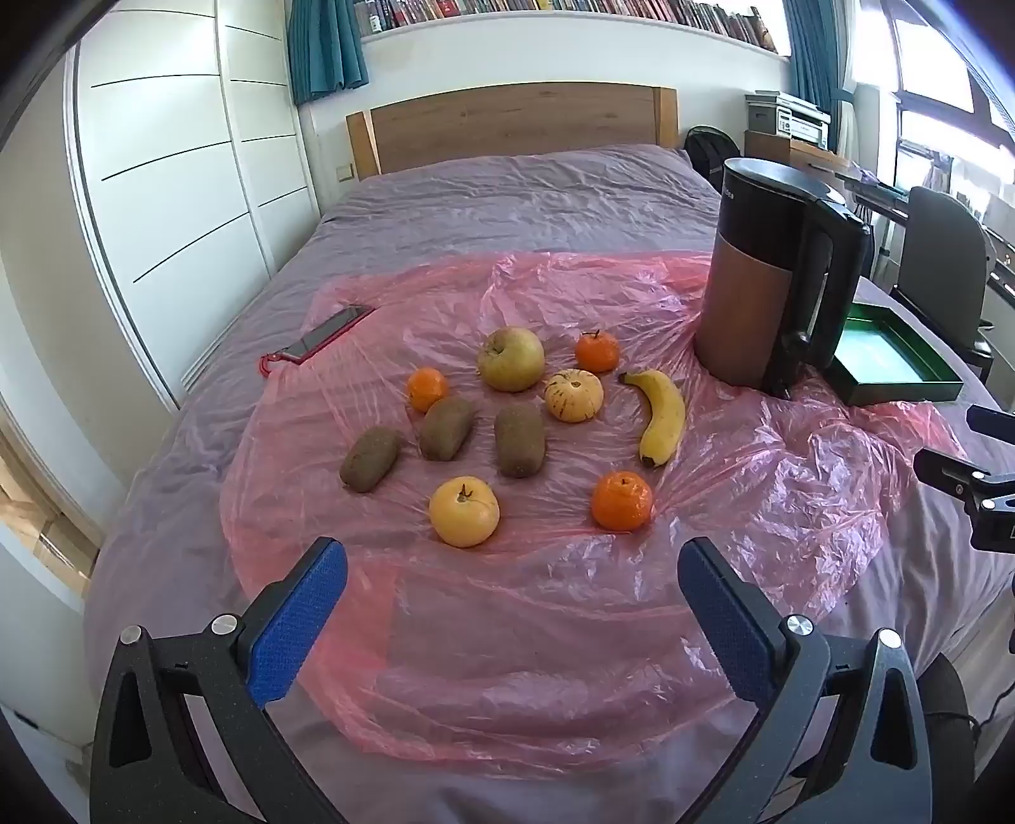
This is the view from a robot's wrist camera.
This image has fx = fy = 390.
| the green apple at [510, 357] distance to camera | 376 millimetres. |
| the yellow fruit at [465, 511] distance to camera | 269 millimetres. |
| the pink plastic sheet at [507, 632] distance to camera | 213 millimetres. |
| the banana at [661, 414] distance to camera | 326 millimetres. |
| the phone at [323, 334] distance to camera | 553 millimetres. |
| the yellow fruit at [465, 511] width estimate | 51 millimetres. |
